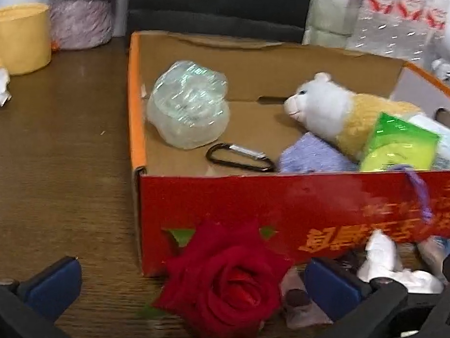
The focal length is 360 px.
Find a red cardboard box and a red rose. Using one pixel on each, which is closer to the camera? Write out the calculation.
Red cardboard box: pixel (341, 214), depth ≈ 17.9 cm
Red rose: pixel (228, 284), depth ≈ 14.2 cm
Depths: 14.2 < 17.9
Closer to the camera: red rose
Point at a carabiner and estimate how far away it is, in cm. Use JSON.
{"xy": [239, 156], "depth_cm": 29.6}
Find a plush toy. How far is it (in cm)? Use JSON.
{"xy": [331, 110], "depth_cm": 29.8}
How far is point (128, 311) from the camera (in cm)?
17.2
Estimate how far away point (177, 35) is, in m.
0.333
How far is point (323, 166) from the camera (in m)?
0.268
